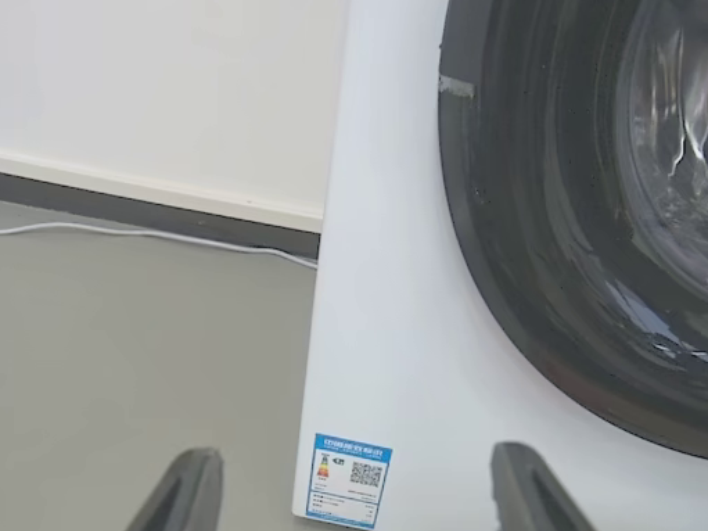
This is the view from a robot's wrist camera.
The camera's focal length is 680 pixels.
The width across the label works out to 7 centimetres.
The camera is separated from the label by 60 centimetres.
